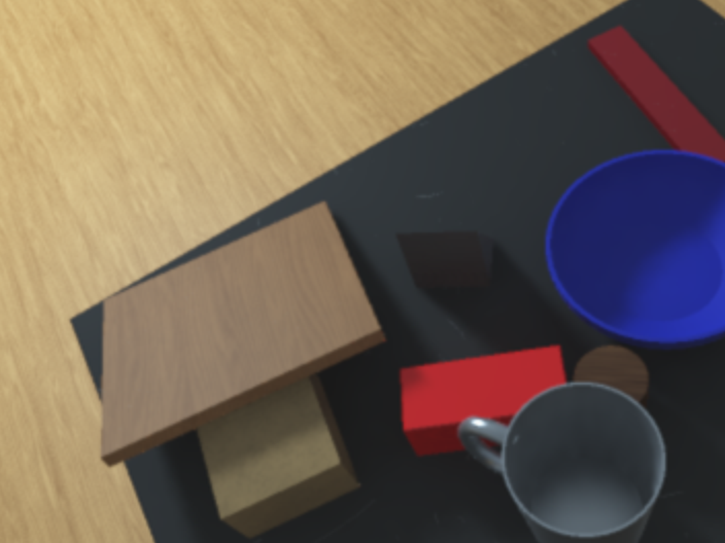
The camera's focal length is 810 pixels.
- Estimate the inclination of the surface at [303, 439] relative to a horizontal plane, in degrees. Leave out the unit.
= 0
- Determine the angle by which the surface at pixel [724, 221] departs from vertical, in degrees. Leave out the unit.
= 58
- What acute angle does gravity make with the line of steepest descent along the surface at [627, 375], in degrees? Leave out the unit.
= 90
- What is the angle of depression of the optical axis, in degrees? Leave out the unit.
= 54
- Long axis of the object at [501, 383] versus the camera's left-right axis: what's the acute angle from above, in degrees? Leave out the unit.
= 1
